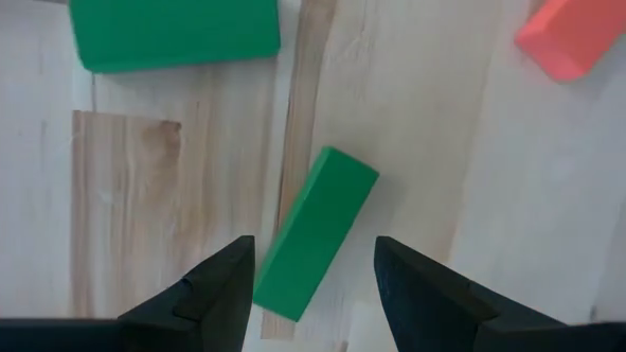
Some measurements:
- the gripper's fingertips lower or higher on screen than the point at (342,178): lower
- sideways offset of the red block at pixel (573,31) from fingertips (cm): right by 11
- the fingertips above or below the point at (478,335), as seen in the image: above
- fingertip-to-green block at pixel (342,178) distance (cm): 4
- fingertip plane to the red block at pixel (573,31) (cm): 6
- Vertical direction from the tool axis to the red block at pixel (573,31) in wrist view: up
